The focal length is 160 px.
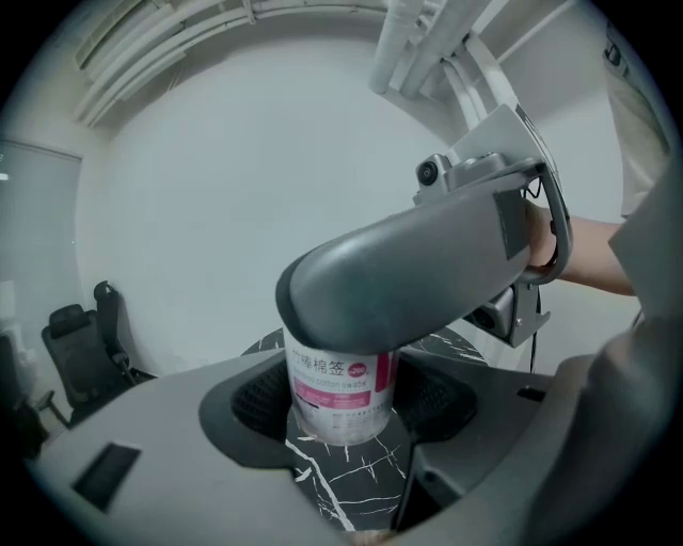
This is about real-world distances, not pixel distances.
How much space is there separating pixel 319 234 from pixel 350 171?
0.380 metres

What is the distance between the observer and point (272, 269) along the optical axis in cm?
82.1

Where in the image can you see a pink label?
[339,385]

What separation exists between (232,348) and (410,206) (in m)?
1.408

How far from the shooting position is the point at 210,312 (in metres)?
0.832

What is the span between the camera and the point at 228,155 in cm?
70.0

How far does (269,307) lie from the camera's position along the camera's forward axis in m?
0.851

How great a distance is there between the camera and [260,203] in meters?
0.762

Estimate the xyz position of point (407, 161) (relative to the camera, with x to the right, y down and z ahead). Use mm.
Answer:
(382, -640, 804)

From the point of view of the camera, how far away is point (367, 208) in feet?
2.688

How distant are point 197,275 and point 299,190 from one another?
79.5cm

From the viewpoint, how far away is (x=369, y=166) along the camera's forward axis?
78.7cm

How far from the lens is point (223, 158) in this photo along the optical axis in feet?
2.296

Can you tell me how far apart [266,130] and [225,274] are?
861 mm

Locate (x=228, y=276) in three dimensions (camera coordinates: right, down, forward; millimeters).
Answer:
(-641, 36, 808)
